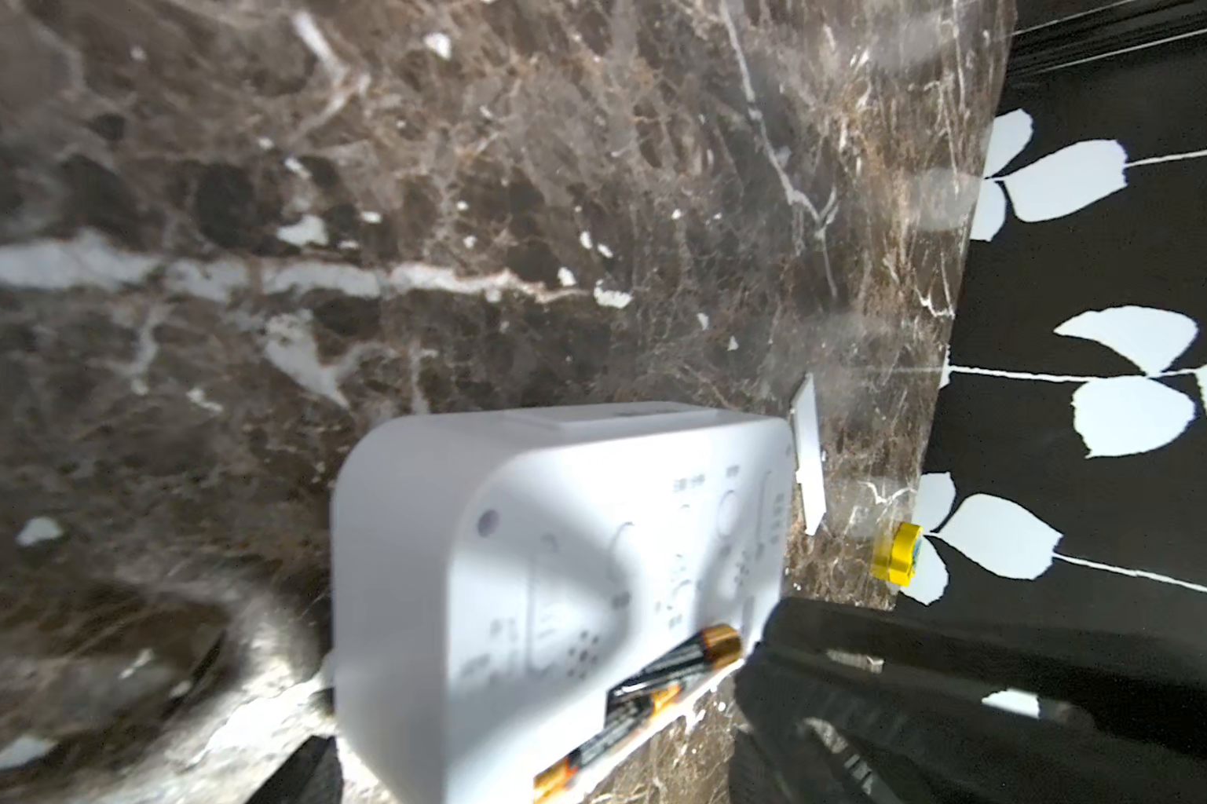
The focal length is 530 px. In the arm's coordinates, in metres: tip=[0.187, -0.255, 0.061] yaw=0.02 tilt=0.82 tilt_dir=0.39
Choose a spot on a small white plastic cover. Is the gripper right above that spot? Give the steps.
Small white plastic cover: at (810, 456)
Where the gripper would land: (519, 751)
Error right in the picture ≈ 0.273 m
Error up in the picture ≈ 0.008 m
Picture right, in the arm's axes = (cos(yaw), sin(yaw)) = (cos(0.02), sin(0.02)) = (1.000, 0.020)
Picture up, in the arm's axes = (-sin(yaw), cos(yaw)) = (-0.020, 1.000)
Move = error right × picture right + error up × picture up = 0.273 × (1.000, 0.020) + 0.008 × (-0.020, 1.000) = (0.273, 0.013) m
New position = tip + move = (0.187, -0.255) + (0.273, 0.013) = (0.460, -0.242) m
Length of the move = √(0.273² + 0.013²) = 0.273 m
Lined up (within 0.02 m)? 0.273 ≥ 0.02, so no
